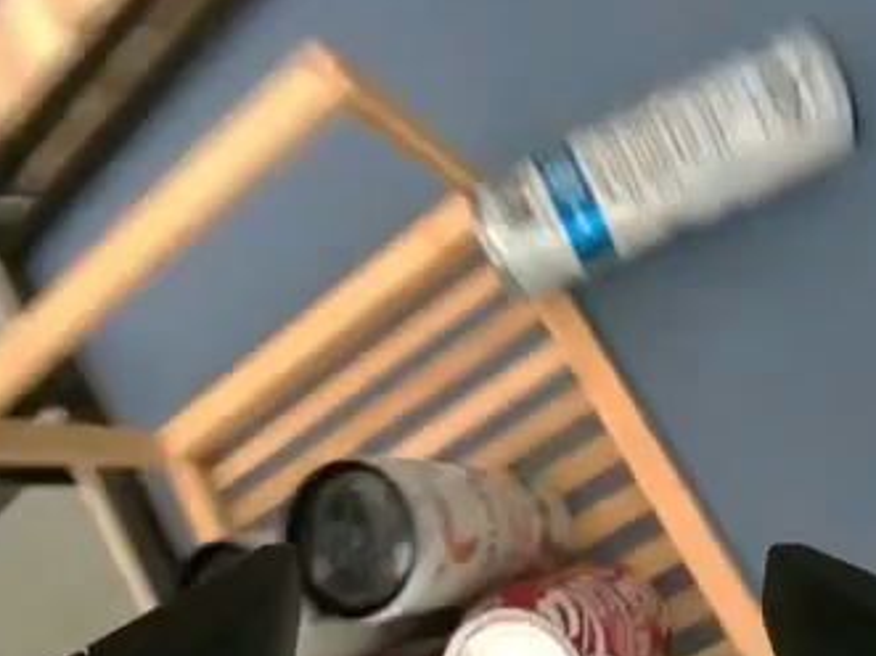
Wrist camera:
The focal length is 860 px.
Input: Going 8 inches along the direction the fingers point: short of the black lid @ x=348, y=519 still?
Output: No.
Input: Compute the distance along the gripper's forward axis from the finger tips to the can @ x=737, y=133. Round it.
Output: Something like 26 centimetres.
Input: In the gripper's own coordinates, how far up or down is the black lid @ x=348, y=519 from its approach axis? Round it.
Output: You'd move 7 centimetres down.
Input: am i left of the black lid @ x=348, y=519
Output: No.
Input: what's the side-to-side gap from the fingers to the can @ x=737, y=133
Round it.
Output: Roughly 10 centimetres to the right.
